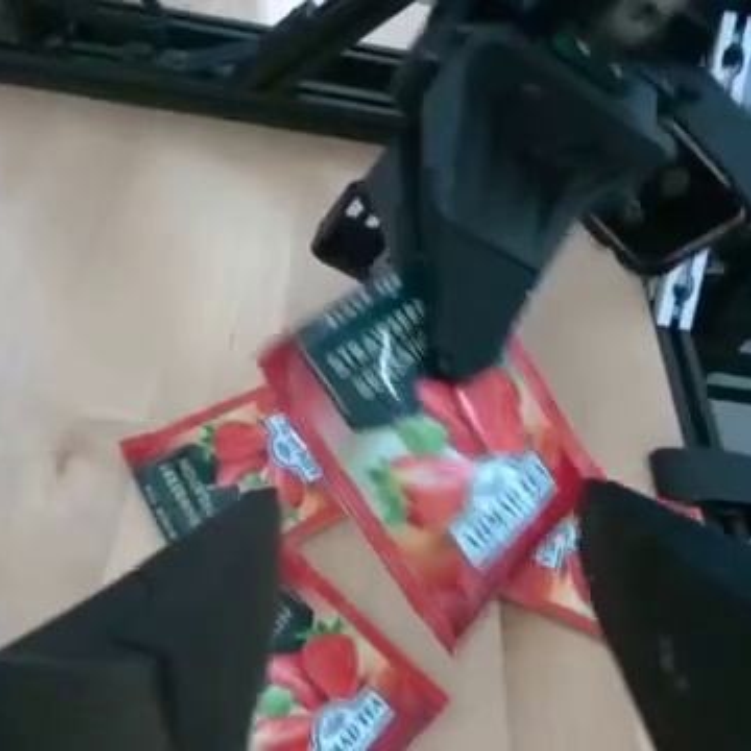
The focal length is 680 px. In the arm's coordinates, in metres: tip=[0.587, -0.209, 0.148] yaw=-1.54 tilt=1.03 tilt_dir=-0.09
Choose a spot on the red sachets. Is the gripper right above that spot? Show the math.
Red sachets: pixel (451, 470)
Where the gripper would land: (315, 703)
Gap right in the image ≈ 0.015 m
Gap up in the image ≈ 0.024 m
Image right, in the arm's axes = (cos(yaw), sin(yaw)) = (cos(-1.54), sin(-1.54)) = (0.031, -1.000)
Image up, in the arm's axes = (-sin(yaw), cos(yaw)) = (1.000, 0.031)
Move = gap right × image right + gap up × image up = 0.015 × (0.031, -1.000) + 0.024 × (1.000, 0.031) = (0.024, -0.014) m
Goal = tip + move = (0.587, -0.209) + (0.024, -0.014) = (0.611, -0.223) m
Length of the move = √(0.024² + (-0.014)²) = 0.028 m
Lined up (within 0.02 m)? 0.028 ≥ 0.02, so no
